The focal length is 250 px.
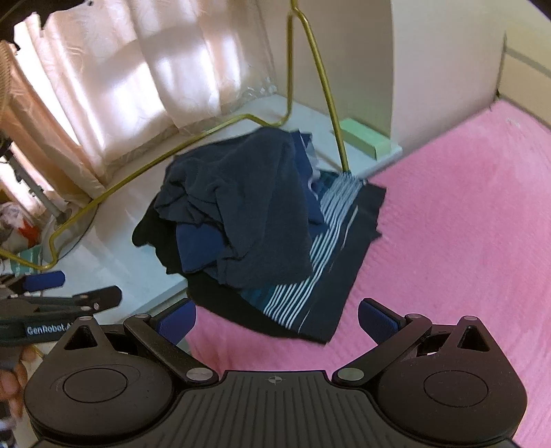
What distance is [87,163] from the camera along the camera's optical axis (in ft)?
3.17

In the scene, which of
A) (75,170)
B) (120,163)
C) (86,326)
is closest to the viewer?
(86,326)

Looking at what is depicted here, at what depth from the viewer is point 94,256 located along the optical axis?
2.430 feet

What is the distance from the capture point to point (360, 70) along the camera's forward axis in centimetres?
60.0

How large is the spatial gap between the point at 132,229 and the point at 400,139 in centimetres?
95.4

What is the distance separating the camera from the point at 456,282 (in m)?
0.45

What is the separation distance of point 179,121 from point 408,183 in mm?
1095

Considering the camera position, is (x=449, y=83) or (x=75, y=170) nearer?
(x=449, y=83)

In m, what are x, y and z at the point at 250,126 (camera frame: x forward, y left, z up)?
(0.990, 0.087, 0.454)

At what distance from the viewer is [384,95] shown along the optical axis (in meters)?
0.60

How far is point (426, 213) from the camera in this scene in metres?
0.57

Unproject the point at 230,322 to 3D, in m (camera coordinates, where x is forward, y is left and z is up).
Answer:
(0.513, 0.087, -0.182)

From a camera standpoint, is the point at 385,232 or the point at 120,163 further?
the point at 120,163

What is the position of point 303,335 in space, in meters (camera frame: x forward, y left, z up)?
(0.462, -0.061, -0.190)

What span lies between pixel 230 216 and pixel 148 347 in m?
0.42

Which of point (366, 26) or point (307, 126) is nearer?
point (366, 26)

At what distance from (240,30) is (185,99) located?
1.483 ft

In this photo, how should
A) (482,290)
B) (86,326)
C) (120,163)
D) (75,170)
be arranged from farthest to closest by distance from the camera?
(120,163) > (75,170) > (482,290) > (86,326)

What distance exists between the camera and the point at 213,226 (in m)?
0.52

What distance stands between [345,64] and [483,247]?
2.125 ft

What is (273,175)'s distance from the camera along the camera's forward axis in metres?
0.49

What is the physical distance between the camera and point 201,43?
3.032ft

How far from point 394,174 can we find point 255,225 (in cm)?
45.7
